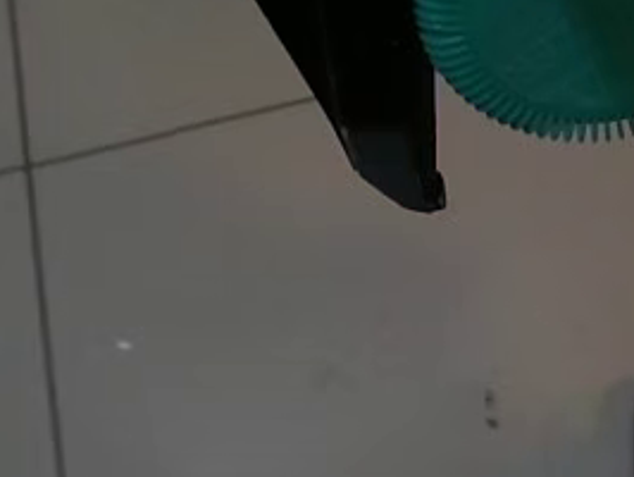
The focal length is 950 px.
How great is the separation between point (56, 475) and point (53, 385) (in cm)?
6.0

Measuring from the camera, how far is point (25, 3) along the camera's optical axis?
75.6 centimetres

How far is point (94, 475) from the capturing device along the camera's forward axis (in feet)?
2.071

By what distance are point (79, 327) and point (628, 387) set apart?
0.369m

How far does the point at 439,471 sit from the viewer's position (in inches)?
23.41

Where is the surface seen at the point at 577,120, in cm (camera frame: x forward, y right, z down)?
(7.8, 2.2, -1.0)

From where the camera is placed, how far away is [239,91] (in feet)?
2.315

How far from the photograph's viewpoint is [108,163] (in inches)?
27.66

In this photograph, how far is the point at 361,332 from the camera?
63.4 centimetres

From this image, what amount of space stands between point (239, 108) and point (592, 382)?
0.316m

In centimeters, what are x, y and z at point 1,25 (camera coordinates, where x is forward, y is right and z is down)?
(75.2, -22.8, -15.5)

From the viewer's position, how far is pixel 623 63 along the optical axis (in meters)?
0.073

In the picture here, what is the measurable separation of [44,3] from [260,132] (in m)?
0.198

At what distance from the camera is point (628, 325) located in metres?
0.603

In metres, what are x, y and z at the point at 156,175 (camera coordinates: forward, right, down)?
(0.694, -0.110, -0.043)

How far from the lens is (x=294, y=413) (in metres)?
0.623
